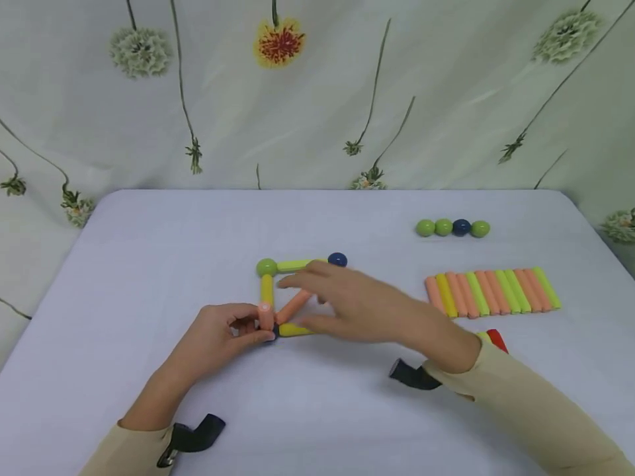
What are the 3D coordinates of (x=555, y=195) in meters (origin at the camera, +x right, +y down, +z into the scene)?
(0.536, -0.106, 0.695)

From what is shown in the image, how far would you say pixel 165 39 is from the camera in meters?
0.439

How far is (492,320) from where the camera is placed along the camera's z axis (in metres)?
0.492

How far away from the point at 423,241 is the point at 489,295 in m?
0.158

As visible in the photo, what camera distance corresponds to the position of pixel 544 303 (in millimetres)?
508

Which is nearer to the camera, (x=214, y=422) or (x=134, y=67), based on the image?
(x=214, y=422)

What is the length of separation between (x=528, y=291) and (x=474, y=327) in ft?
0.423

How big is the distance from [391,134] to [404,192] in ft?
0.492

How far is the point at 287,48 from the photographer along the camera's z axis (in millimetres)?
442

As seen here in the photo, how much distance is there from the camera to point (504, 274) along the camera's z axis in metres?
0.544

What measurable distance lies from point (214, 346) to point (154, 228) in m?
0.332

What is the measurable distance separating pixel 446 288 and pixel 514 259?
17.5 centimetres

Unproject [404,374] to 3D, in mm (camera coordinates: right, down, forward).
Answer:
(98, 170, 352)

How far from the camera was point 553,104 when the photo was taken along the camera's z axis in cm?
52.4

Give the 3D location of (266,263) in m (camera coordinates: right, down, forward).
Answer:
(-0.083, 0.048, 0.534)

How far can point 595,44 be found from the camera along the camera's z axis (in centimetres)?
44.5

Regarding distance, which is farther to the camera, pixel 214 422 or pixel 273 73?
pixel 273 73

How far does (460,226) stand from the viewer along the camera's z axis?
0.601m

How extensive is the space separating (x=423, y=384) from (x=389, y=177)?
0.469 metres

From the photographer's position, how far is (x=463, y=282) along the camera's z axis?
53.2 centimetres
